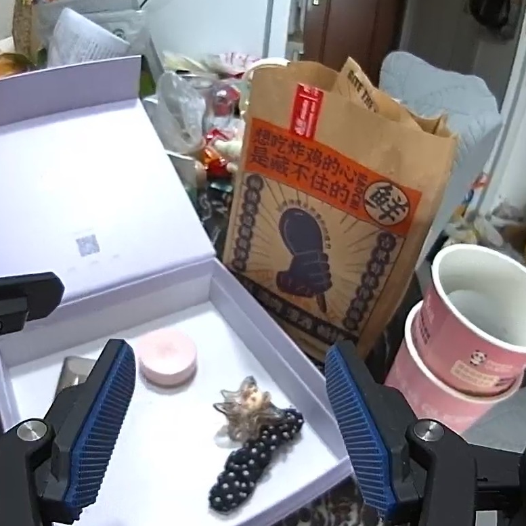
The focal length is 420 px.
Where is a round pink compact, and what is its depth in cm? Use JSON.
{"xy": [167, 353], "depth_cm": 33.6}
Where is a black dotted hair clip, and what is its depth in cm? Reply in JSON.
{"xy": [255, 456], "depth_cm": 26.3}
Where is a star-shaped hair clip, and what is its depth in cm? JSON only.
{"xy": [248, 408], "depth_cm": 28.1}
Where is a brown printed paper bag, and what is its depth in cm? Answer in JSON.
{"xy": [334, 216], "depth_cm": 29.9}
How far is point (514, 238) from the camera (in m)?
1.725
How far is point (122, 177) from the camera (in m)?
0.401
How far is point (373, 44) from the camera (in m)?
3.371
